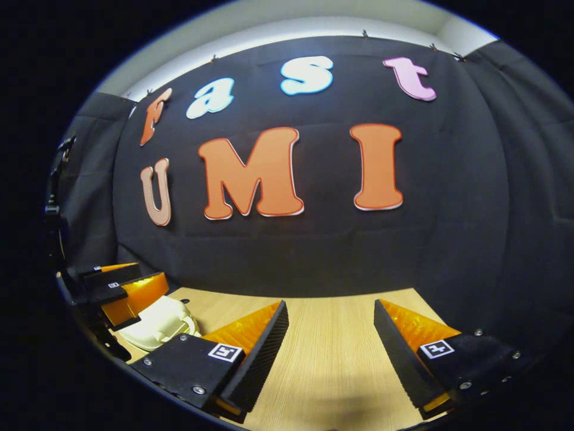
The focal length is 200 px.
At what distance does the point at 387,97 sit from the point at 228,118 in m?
0.513

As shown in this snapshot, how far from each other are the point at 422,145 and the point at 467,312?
0.799m

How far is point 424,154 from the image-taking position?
414 mm

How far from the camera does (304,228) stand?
1.871ft

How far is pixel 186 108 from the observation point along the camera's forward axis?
60.0 cm

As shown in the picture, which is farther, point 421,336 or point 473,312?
point 473,312

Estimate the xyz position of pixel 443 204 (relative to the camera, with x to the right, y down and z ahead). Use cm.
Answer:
(45.9, -4.3, 42.9)

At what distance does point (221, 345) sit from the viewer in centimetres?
7.3

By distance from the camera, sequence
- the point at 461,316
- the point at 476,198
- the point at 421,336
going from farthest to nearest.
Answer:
the point at 461,316, the point at 476,198, the point at 421,336

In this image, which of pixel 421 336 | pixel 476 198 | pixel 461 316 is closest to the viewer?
pixel 421 336

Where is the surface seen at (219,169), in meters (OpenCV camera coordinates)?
(-0.231, -0.170, 0.595)

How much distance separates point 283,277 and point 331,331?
27.1cm

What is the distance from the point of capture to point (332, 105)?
1.506 ft

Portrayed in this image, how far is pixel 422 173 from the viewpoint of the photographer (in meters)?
0.432

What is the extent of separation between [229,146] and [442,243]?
778 millimetres

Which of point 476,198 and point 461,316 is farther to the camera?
point 461,316

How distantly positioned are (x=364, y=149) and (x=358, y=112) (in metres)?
0.132

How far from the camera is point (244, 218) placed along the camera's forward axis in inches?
24.15

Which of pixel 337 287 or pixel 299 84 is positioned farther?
pixel 337 287

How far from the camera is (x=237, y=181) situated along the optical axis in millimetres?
586

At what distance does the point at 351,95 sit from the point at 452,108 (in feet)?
1.122

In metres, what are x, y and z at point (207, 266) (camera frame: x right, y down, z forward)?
(-0.340, 0.231, 0.721)

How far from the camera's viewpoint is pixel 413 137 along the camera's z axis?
0.413m
